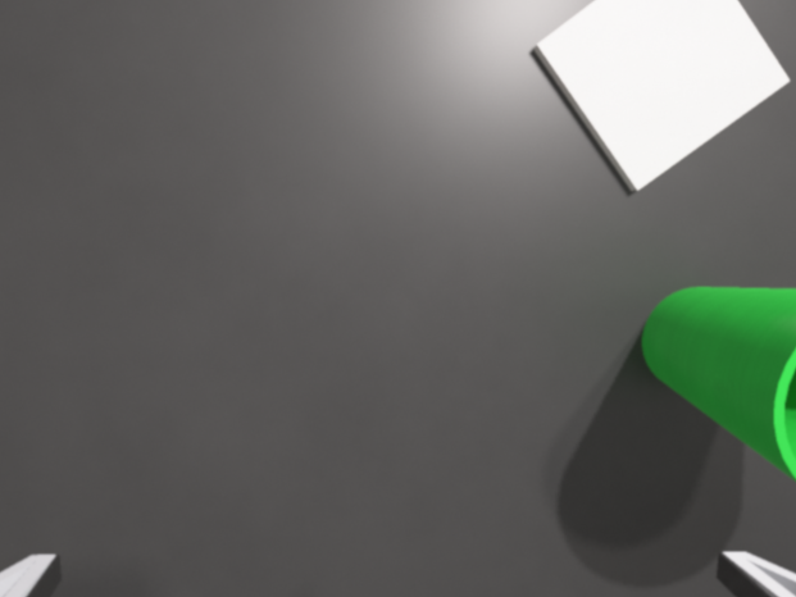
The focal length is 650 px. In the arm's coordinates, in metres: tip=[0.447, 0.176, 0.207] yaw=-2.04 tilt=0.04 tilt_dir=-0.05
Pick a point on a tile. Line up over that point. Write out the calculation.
Tile: at (659, 72)
Going straight down, the gripper lands at: (351, 329)
Gap right in the image ≈ 0.133 m
Gap up in the image ≈ 0.113 m
Image right, in the arm's axes = (cos(yaw), sin(yaw)) = (cos(-2.04), sin(-2.04)) = (-0.452, -0.892)
Image up, in the arm's axes = (-sin(yaw), cos(yaw)) = (0.892, -0.452)
Move = gap right × image right + gap up × image up = 0.133 × (-0.452, -0.892) + 0.113 × (0.892, -0.452) = (0.041, -0.170) m
Goal = tip + move = (0.447, 0.176) + (0.041, -0.170) = (0.488, 0.006) m
Length of the move = √(0.041² + (-0.170)²) = 0.175 m
Lined up before the move (within 0.02 m)? 0.175 ≥ 0.02, so no
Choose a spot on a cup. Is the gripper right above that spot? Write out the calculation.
Cup: at (754, 368)
Going straight down, the gripper lands at: (351, 329)
Gap right in the image ≈ 0.127 m
Gap up in the image ≈ 0.003 m
Image right, in the arm's axes = (cos(yaw), sin(yaw)) = (cos(-2.04), sin(-2.04)) = (-0.452, -0.892)
Image up, in the arm's axes = (-sin(yaw), cos(yaw)) = (0.892, -0.452)
Move = gap right × image right + gap up × image up = 0.127 × (-0.452, -0.892) + 0.003 × (0.892, -0.452) = (-0.055, -0.115) m
Goal = tip + move = (0.447, 0.176) + (-0.055, -0.115) = (0.392, 0.061) m
Length of the move = √((-0.055)² + (-0.115)²) = 0.127 m
Lined up (within 0.02 m)? 0.127 ≥ 0.02, so no
